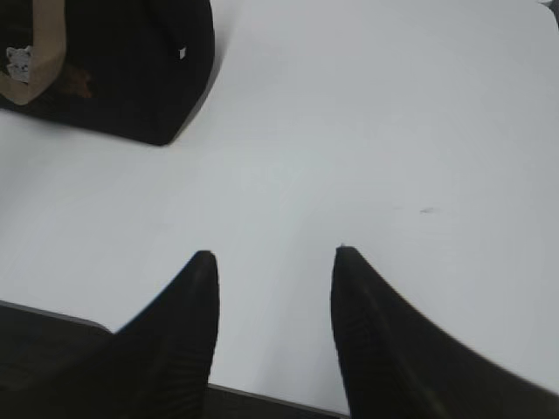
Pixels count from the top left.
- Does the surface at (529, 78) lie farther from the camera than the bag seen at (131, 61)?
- Yes
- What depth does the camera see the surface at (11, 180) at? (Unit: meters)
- 0.381 m
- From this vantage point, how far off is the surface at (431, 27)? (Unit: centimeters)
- 54.8 cm
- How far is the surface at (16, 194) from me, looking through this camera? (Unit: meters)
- 0.373 m
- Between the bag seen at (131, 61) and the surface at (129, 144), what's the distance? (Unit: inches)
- 3.9 in
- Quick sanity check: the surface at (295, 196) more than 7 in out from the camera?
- Yes
